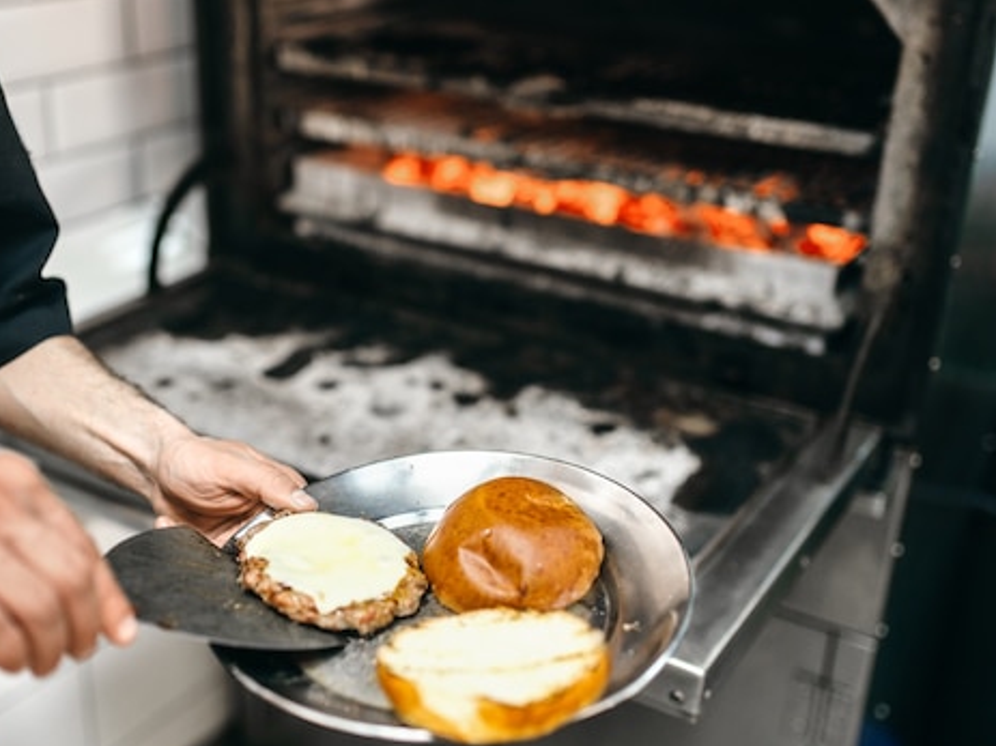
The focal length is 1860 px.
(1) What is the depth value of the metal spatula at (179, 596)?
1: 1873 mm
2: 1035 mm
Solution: 2
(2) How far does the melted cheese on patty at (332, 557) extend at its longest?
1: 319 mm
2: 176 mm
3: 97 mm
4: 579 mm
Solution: 3
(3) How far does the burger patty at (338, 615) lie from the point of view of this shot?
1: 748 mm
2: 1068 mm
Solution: 2
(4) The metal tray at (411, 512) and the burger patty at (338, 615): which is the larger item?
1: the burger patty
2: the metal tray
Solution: 2
